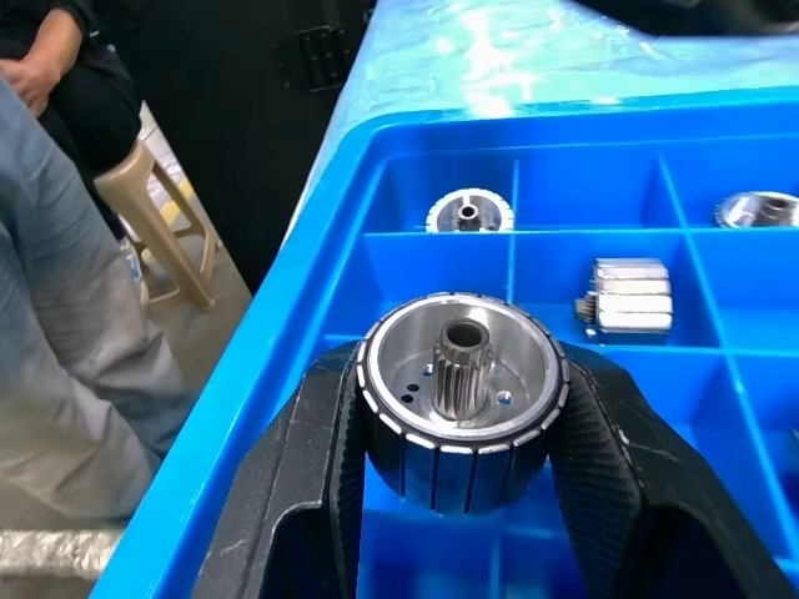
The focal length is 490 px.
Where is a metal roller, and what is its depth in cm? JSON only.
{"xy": [465, 377], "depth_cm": 7.6}
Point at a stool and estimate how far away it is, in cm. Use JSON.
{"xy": [120, 186], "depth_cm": 91.5}
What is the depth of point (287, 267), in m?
0.14
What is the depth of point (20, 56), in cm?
79.7
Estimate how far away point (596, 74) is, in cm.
32.7
